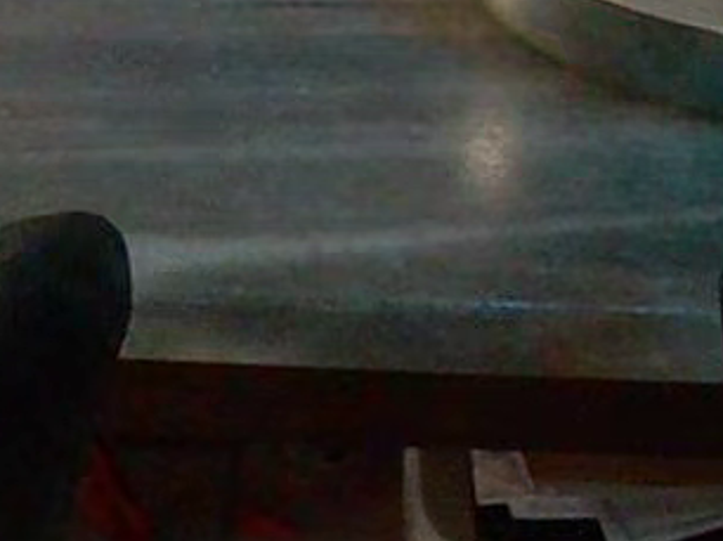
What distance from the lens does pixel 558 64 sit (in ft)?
0.59

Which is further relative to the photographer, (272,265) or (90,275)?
(272,265)

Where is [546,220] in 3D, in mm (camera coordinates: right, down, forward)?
(30, -8, 154)

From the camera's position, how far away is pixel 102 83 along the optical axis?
17.2 cm

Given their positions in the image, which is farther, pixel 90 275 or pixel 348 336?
pixel 348 336

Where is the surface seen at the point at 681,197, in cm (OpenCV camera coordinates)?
(5.3, -1.2, 15.9)

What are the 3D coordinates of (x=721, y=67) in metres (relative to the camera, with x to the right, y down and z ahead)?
(0.058, -0.033, 0.152)

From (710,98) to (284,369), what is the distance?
0.09m

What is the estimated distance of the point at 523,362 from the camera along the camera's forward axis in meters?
0.14

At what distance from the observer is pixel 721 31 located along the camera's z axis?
0.472 feet

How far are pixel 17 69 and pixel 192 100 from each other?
0.03 metres

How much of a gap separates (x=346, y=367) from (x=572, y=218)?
4.5 centimetres

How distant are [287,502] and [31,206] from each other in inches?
31.10

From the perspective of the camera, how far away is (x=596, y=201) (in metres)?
0.16

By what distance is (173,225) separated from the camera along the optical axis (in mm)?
149

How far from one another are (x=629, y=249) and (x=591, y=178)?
0.02m

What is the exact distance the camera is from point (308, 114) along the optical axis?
0.17 m

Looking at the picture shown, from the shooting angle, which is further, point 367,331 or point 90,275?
point 367,331

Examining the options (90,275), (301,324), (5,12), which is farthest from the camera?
(5,12)

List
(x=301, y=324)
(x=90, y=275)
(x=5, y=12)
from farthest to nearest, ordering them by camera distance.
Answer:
1. (x=5, y=12)
2. (x=301, y=324)
3. (x=90, y=275)

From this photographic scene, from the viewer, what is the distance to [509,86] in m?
0.18

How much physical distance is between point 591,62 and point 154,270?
0.268ft

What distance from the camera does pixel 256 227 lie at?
0.491 ft
